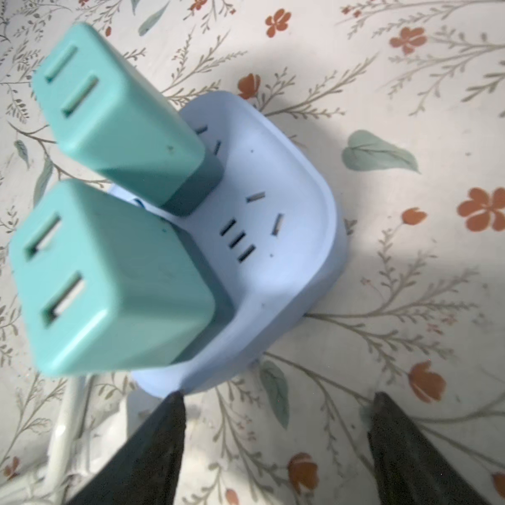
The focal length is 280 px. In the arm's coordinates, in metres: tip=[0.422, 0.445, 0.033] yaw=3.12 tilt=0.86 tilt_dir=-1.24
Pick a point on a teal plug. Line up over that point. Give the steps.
Teal plug: at (117, 127)
Going straight down, the gripper lands at: (291, 399)
Offset right in the picture ≈ -0.019 m
Offset up in the picture ≈ 0.068 m
Picture right, in the arm's axes = (cos(yaw), sin(yaw)) = (cos(3.12), sin(3.12)) = (-1.000, 0.022)
Picture up, in the arm's axes = (-sin(yaw), cos(yaw)) = (-0.022, -1.000)
Move = offset right × picture right + offset up × picture up = -0.019 × (-1.000, 0.022) + 0.068 × (-0.022, -1.000) = (0.018, -0.068) m
New position = tip + move = (0.422, 0.445) + (0.018, -0.068) = (0.440, 0.377) m
Distance to move = √(0.018² + (-0.068)²) = 0.070 m
Lined up already (within 0.02 m)? 0.070 ≥ 0.02, so no
